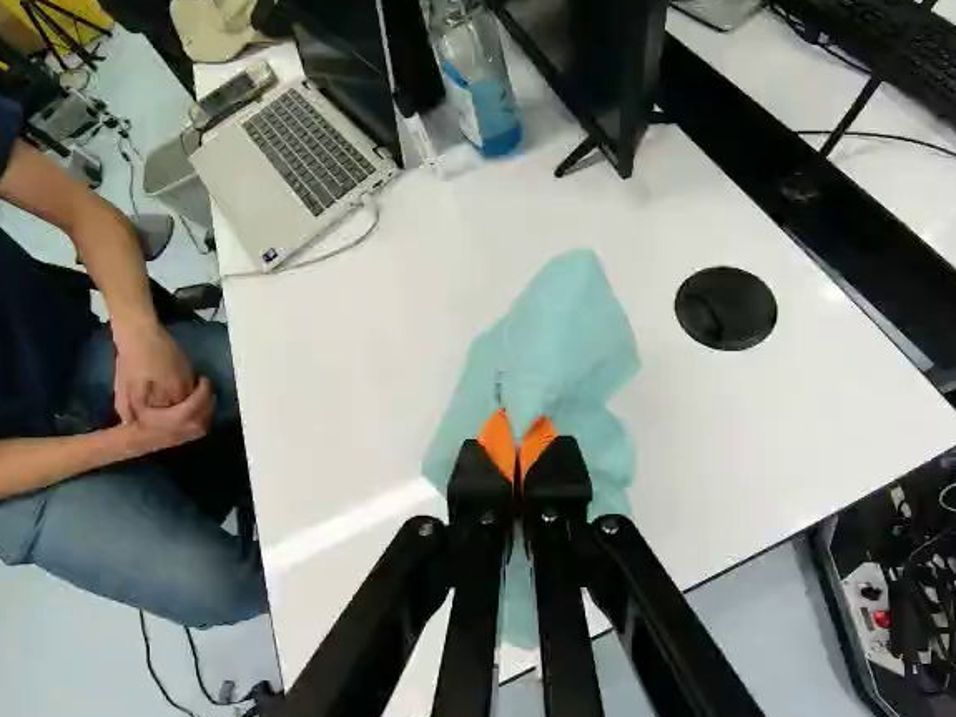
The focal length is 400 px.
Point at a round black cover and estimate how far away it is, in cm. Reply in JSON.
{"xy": [727, 310], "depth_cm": 38.3}
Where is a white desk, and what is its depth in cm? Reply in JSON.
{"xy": [358, 325], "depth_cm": 45.2}
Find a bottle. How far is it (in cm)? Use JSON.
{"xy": [486, 108], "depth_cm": 44.8}
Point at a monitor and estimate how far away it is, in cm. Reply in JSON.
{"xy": [591, 27], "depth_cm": 33.9}
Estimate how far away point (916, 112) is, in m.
0.414
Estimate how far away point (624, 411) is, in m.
0.366
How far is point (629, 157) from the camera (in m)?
0.392
